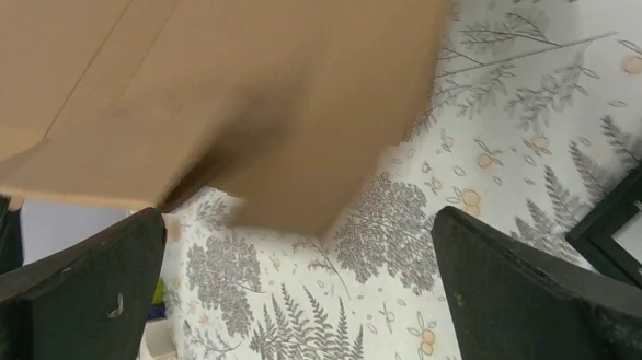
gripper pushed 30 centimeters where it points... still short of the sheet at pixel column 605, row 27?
No

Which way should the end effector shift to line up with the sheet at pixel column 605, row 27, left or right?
Right

